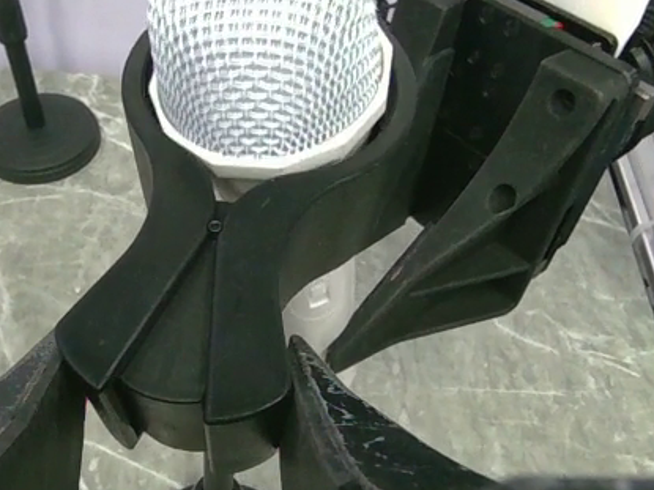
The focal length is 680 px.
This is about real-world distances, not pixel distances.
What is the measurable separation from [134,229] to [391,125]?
1.406ft

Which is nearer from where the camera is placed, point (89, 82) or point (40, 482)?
point (40, 482)

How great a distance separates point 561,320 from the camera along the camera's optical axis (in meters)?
0.535

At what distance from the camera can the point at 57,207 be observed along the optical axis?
0.546 metres

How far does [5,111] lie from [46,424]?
22.67 inches

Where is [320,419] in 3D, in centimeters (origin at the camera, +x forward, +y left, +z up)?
(9.8, 0.1, -2.5)

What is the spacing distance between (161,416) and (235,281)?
1.09 inches

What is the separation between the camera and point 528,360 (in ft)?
1.665

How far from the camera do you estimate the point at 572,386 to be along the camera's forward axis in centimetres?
49.8

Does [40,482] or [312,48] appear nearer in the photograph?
[40,482]

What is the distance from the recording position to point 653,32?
10.53 inches

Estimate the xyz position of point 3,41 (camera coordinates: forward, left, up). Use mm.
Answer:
(503, 252, 160)

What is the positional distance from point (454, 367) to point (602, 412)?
0.100 metres

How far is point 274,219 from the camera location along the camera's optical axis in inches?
5.24

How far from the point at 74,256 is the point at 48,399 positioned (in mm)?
446

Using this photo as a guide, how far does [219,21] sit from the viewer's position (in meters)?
0.124

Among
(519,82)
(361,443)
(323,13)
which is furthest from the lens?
(519,82)

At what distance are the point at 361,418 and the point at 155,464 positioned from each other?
36.1cm

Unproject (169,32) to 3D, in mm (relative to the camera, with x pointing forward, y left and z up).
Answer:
(126, 30, 40)

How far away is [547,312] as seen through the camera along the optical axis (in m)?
0.538

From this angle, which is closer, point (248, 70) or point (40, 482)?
point (40, 482)

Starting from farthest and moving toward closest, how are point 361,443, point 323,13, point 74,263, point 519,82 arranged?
point 74,263 > point 519,82 > point 323,13 > point 361,443

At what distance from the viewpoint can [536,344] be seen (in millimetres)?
518
